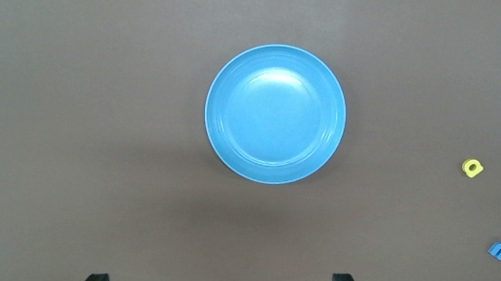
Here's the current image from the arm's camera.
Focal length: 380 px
Operator: Could you estimate how far the blue plate at (276, 106) is from the camera (inches)? Leave out the unit.
Robot: 21.3
Operator: What does the blue plate at (276, 106) measure across (inches)? Leave out the unit.
Robot: 7.7
